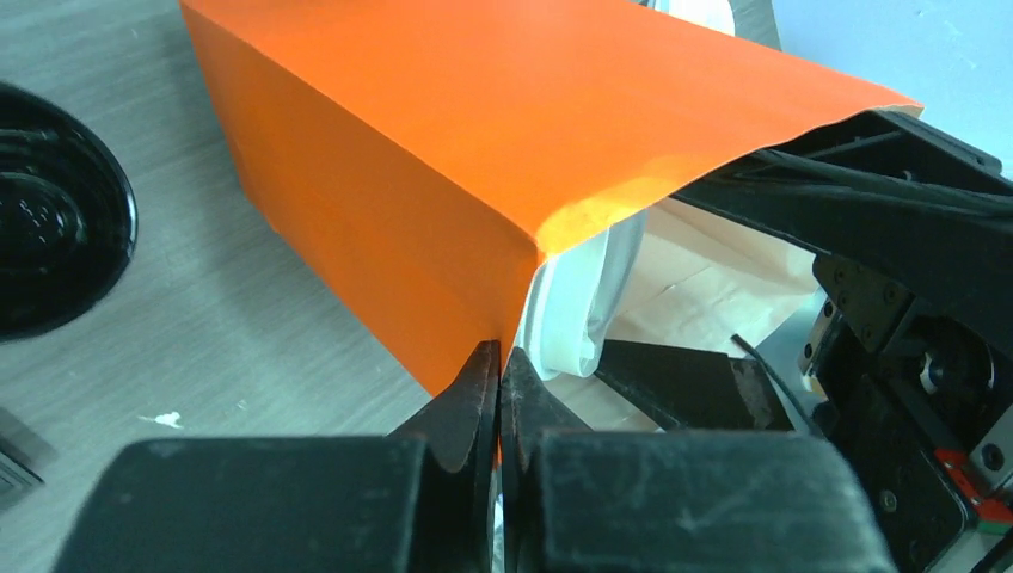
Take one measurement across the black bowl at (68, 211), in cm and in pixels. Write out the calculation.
Physical size ≈ 7.2 cm
Endpoints: (68, 115), (68, 321)
Apparent size = 321 - 115 = 206 px
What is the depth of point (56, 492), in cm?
27.2
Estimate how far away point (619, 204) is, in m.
0.116
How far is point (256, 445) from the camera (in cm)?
3.3
